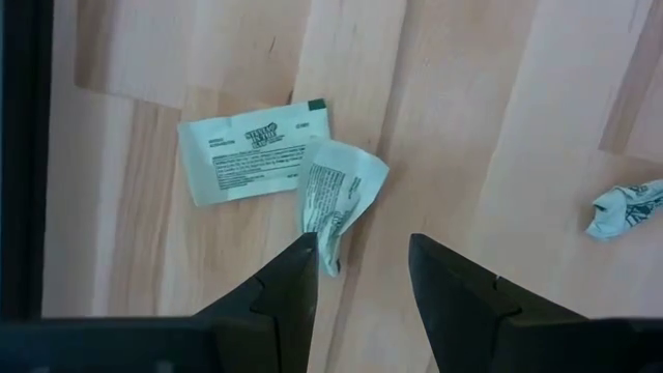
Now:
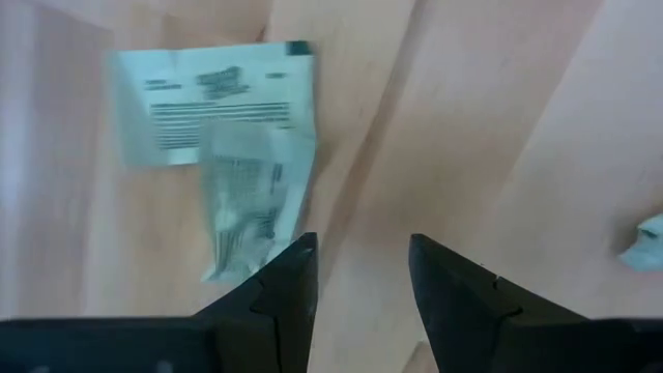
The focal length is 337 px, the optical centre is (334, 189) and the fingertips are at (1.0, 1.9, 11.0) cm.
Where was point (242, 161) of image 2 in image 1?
[281, 191]
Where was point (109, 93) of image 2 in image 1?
[181, 153]
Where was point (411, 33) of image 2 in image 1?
[396, 84]
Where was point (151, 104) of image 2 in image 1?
[213, 157]
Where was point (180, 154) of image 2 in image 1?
[236, 191]
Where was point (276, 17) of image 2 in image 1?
[298, 85]
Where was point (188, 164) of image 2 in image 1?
[242, 198]
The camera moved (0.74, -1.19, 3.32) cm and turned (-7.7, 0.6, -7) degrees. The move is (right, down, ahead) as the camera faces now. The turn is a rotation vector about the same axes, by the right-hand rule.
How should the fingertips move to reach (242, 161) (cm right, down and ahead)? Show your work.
Match in image 1: (281, 191)
Lens distortion: small
With the camera's turn undone = (281, 191) rotated by (7.7, -0.6, 7) degrees = (280, 139)
Disparity in x = 280 − 242 = 38 px
Pixels from centre = 280 − 334 = -54 px
Depth = (focal length × move right − pixels from centre × move ahead) / disparity = (337 × 0.74 − (-54) × 3.32) / 38 = (249.38 − (-179.28)) / 38 = 428.66 / 38 = 11.3 cm
Right of the camera = (x − centre x) × depth / focal length = (242 − 334) × 11.3 / 337 = -3.1 cm
Down from the camera = (y − centre y) × depth / focal length = (161 − 189) × 11.3 / 337 = -0.9 cm
Offset = (right, down, depth) − fingertips = (-3.1, -0.9, 11.3) − (1.0, 1.9, 11.0) = (-4.1, -2.8, 0.3) cm
Between the fingers? no
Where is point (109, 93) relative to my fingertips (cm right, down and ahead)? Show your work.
Match in image 1: (181, 153)
Lens distortion: small
With the camera's turn undone = (181, 153) rotated by (7.7, -0.6, 7) degrees = (181, 87)
Disparity in x = 181 − 109 = 72 px
Pixels from centre = 181 − 334 = -153 px
Depth = (focal length × move right − pixels from centre × move ahead) / disparity = (337 × 0.74 − (-153) × 3.32) / 72 = (249.38 − (-507.96)) / 72 = 757.34 / 72 = 10.5 cm
Right of the camera = (x − centre x) × depth / focal length = (109 − 334) × 10.5 / 337 = -7.0 cm
Down from the camera = (y − centre y) × depth / focal length = (93 − 189) × 10.5 / 337 = -3.0 cm
Offset = (right, down, depth) − fingertips = (-7.0, -3.0, 10.5) − (1.0, 1.9, 11.0) = (-8.0, -4.9, -0.5) cm
Between the fingers? no
